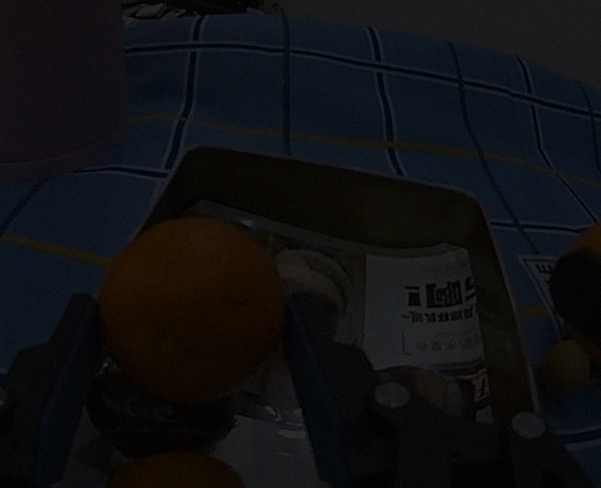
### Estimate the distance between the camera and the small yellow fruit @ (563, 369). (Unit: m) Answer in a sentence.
From where the picture was taken, the small yellow fruit @ (563, 369) is about 0.188 metres away.

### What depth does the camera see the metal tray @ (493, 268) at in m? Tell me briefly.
The depth of the metal tray @ (493, 268) is 0.198 metres.

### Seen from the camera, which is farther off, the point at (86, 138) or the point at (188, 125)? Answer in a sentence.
Of the pair the point at (86, 138) and the point at (188, 125), the one farther out is the point at (188, 125).

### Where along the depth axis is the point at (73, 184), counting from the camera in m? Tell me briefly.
The depth of the point at (73, 184) is 0.261 metres.

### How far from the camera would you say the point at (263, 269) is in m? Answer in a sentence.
The point at (263, 269) appears at a camera distance of 0.114 metres.

